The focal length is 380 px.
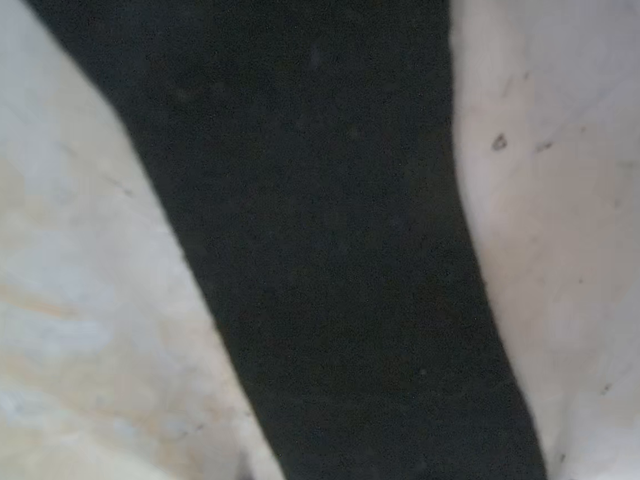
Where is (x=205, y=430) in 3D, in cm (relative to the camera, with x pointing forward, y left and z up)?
(8.2, 2.3, -3.8)

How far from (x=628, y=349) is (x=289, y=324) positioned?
0.069 m

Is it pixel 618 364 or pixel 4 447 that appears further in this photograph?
pixel 4 447

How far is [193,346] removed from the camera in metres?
0.076

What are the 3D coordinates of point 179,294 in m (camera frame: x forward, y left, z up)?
(0.074, 0.024, -0.010)

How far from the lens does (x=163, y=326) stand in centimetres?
7.6

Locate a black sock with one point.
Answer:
(340,275)

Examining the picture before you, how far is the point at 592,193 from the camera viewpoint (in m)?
0.059

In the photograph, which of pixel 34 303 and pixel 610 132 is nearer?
pixel 610 132

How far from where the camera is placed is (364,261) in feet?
0.221

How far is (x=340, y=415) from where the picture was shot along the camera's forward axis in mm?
77

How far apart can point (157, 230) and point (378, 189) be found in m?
0.038

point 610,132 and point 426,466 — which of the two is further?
point 426,466

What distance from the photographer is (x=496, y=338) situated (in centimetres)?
6.9

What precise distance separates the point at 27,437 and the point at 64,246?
0.144 feet

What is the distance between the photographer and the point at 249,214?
0.068 meters

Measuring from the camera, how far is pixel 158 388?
80 mm
